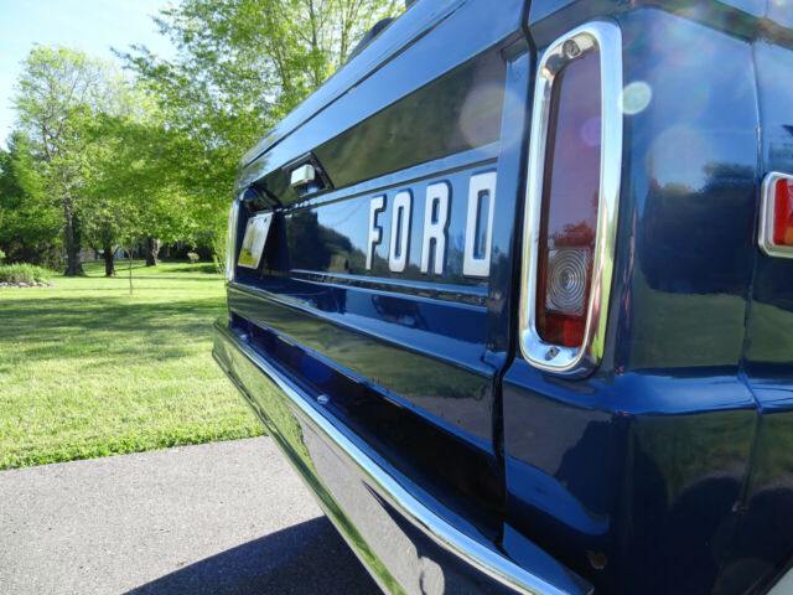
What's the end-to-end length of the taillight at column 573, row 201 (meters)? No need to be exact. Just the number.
0.30
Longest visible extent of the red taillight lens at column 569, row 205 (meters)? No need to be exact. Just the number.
0.25
